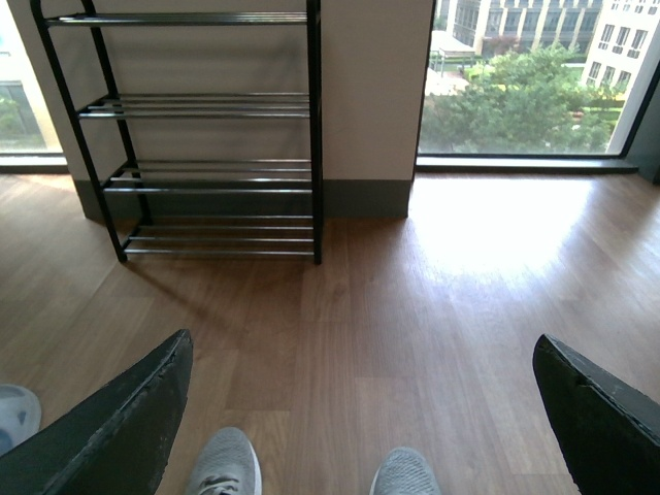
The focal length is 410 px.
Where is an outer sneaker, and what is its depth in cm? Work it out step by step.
Location: (225, 469)
Opposite edges: (197, 460), (257, 460)
Span in the image = 257 - 197 = 60 px
True span ≈ 7.7 cm
Depth = focal length * true span / span in the image = 410 * 7.7 / 60 = 52.6 cm
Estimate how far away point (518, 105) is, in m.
1.493
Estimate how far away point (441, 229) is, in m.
1.145
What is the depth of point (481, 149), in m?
1.578
